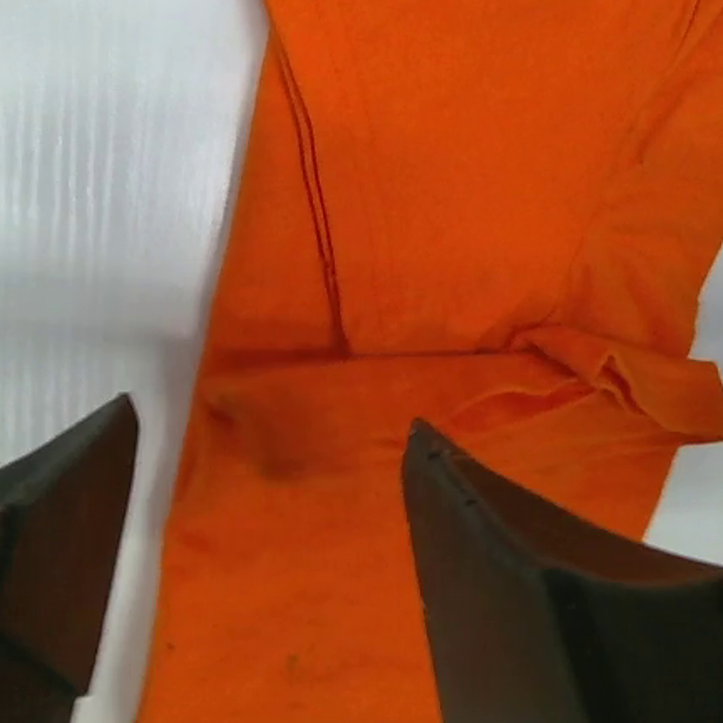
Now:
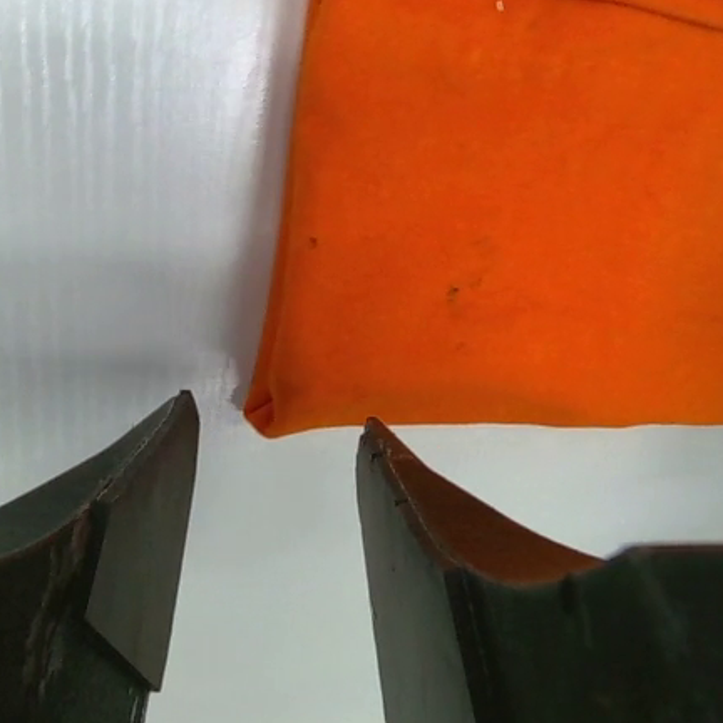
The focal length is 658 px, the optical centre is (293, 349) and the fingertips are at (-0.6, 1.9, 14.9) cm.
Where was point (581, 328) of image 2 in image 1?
[405, 676]
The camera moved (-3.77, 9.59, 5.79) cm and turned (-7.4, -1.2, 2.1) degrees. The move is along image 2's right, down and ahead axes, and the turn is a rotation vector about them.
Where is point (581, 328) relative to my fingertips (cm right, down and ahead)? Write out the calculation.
Same point in image 1: (405, 676)
Lens distortion: small
Corrected for the turn = (405, 676) rotated by (7.4, 1.2, -2.1) degrees = (423, 573)
Parallax in y = 573 − 328 = 245 px
Pixels from centre = 573 − 349 = 224 px
Depth = (focal length × move down − pixels from centre × move ahead) ÷ parallax = (658 × 9.59 − 224 × 5.79) ÷ 245 = (6310.22 − 1296.96) ÷ 245 = 5013.26 ÷ 245 = 20.5 cm
Right of the camera = (x − centre x) × depth ÷ focal length = (581 − 293) × 20.5 ÷ 658 = 9.0 cm
Down from the camera = (y − centre y) × depth ÷ focal length = (328 − 349) × 20.5 ÷ 658 = -0.7 cm
Offset = (right, down, depth) − fingertips = (9.0, -0.7, 20.5) − (-0.6, 1.9, 14.9) = (9.6, -2.6, 5.6) cm
If I closed now, would that point be between the fingertips? no
